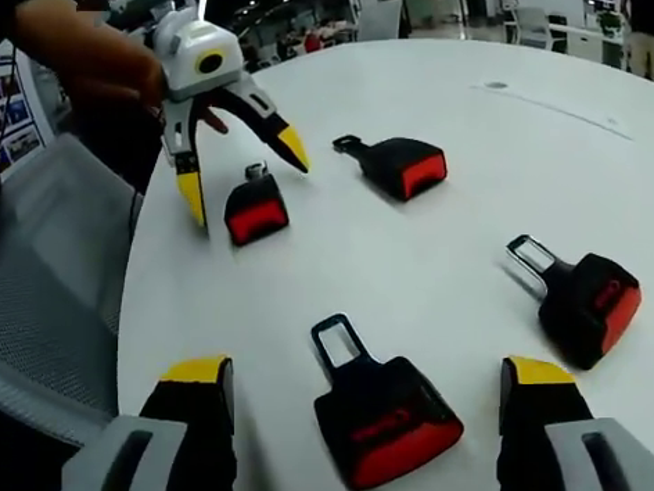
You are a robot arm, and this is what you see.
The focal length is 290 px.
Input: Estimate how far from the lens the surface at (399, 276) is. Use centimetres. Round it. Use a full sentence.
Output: The estimated depth of the surface at (399, 276) from the camera is 17 cm.
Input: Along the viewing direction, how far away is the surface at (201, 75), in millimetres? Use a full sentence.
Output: Relative to the camera, the surface at (201, 75) sits at a depth of 220 mm.
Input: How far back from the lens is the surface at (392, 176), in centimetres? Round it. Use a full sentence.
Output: The surface at (392, 176) has a depth from the camera of 22 cm.
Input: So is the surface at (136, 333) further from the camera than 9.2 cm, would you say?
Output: Yes.
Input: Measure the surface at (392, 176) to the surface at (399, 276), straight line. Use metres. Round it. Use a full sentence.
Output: The estimated distance from the surface at (399, 276) to the surface at (392, 176) is 0.08 m.
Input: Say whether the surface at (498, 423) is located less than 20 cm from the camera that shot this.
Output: Yes.
